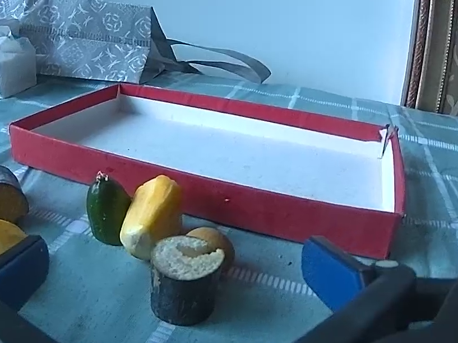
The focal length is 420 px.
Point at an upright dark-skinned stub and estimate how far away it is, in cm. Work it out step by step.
Location: (186, 283)
Edges: (151, 276), (217, 285)
Span in pixels = √((217 - 151)² + (285 - 276)²) = 67 px
Real span ≈ 3.1 cm
Depth = focal length × real span / span in pixels = 420 × 3.1 / 67 = 19.4 cm
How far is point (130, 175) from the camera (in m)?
0.292
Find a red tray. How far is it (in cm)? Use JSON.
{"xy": [331, 211], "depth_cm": 23.7}
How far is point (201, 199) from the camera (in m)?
0.274
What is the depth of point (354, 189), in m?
0.327
